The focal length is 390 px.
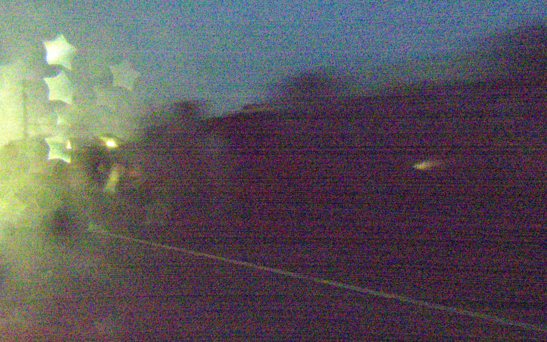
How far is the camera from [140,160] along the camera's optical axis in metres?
10.2

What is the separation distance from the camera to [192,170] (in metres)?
8.87

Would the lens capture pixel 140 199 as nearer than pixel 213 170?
No

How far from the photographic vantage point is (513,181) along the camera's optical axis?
5275 mm

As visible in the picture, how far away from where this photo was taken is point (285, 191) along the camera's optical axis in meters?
7.38

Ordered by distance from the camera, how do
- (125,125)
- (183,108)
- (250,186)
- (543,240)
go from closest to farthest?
(543,240) < (250,186) < (183,108) < (125,125)

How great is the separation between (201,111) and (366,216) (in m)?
4.76

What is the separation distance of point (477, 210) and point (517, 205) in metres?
0.44

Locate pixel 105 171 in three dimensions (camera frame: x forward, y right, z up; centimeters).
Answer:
(1255, -559, -1)

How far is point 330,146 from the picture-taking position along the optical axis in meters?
6.80

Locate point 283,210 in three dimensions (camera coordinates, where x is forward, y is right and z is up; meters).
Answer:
(7.03, 0.16, -0.69)

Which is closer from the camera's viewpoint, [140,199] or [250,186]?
[250,186]

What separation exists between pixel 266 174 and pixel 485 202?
366 centimetres

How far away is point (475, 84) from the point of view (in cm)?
552

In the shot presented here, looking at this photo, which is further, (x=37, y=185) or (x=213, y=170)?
(x=37, y=185)

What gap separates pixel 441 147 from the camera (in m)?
5.76

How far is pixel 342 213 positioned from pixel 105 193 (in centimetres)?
713

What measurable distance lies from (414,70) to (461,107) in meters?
1.05

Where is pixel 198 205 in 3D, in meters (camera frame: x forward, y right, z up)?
(8.27, -1.62, -0.72)

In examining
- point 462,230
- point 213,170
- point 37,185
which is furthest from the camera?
point 37,185

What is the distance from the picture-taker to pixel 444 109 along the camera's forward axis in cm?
572

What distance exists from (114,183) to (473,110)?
10.4 metres

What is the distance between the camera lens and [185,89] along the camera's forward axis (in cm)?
931
